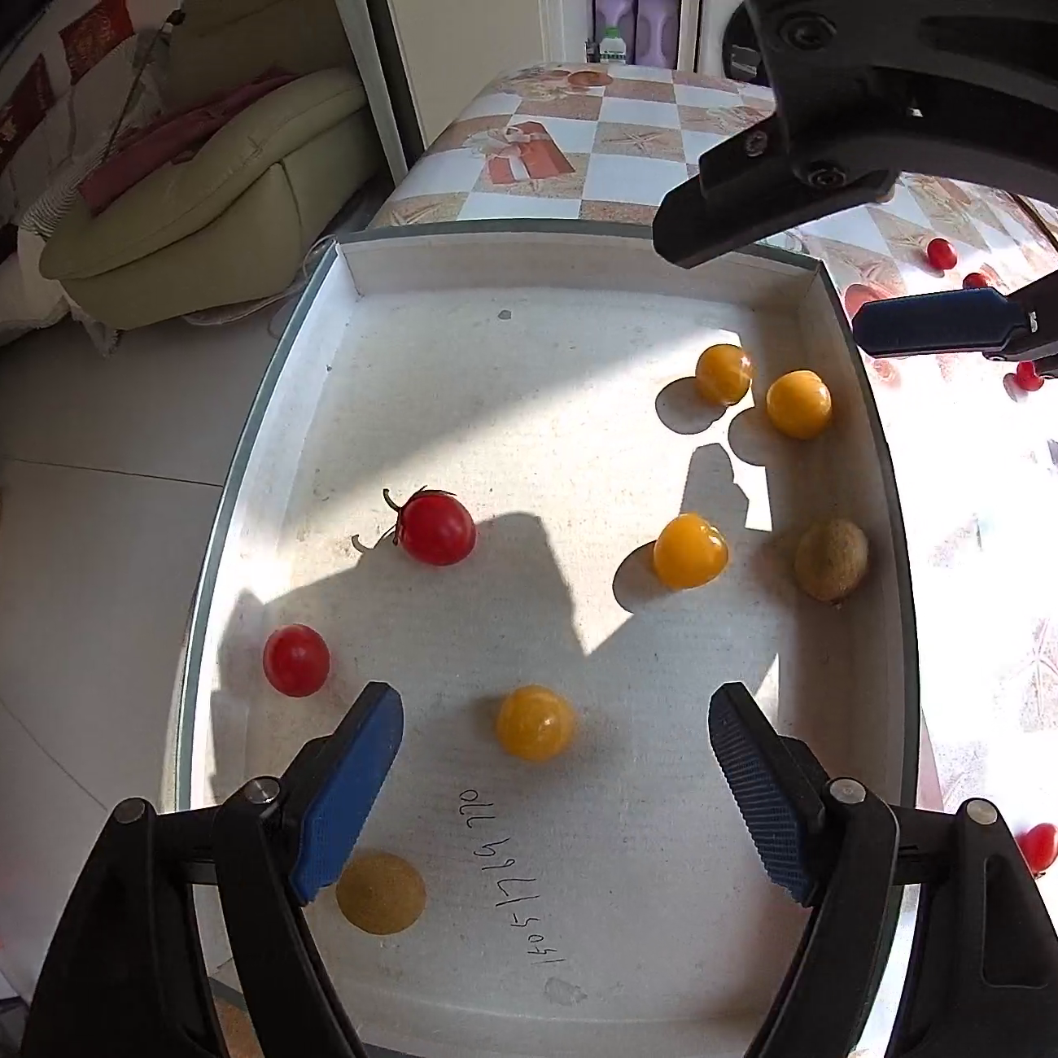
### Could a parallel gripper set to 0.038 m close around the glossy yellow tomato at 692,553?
yes

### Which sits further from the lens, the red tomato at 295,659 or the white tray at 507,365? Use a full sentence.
Between the white tray at 507,365 and the red tomato at 295,659, the object deeper in the scene is the white tray.

